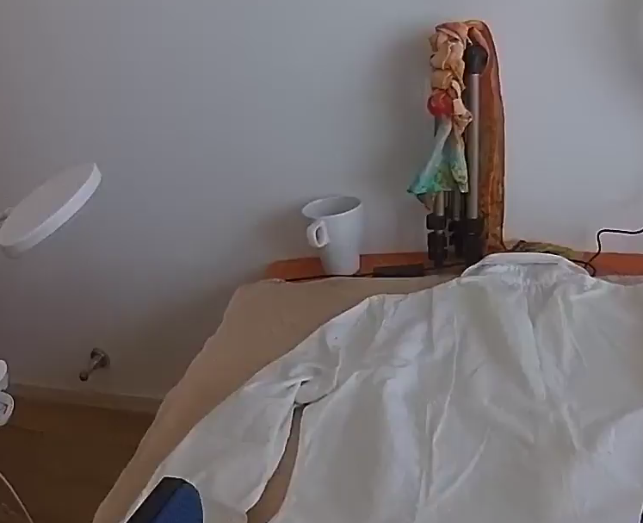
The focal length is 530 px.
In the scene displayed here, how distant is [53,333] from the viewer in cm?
106.2

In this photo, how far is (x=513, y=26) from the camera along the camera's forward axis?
24.00 inches

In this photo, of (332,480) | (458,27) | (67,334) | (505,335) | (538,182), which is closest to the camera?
(332,480)

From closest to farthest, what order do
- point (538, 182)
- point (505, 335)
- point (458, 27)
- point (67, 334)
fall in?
point (505, 335), point (458, 27), point (538, 182), point (67, 334)

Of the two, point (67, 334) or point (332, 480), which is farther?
point (67, 334)

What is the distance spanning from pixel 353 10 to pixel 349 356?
44.9cm

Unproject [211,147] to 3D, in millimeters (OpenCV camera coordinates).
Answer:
(-171, -174, 788)

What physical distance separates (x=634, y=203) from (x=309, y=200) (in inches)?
18.81

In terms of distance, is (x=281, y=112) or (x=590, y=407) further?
(x=281, y=112)

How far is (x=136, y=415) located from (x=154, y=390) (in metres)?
0.090

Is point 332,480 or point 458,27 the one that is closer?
point 332,480

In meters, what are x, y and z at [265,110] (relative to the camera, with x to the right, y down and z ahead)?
(-0.085, -0.217, 0.743)

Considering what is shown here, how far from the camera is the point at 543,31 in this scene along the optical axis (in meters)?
0.600

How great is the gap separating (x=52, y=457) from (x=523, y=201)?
104.9cm

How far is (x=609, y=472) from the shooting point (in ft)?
1.115

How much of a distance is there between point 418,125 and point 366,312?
273mm

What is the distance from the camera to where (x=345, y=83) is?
0.700 meters

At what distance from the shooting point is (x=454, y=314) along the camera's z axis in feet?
1.890

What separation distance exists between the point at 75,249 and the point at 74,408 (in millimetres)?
425

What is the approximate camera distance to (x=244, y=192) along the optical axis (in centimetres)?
80.8

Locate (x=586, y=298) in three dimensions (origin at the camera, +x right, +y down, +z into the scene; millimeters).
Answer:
(313, 39, 572)

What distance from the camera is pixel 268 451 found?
1.354 ft

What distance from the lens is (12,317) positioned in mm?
1078
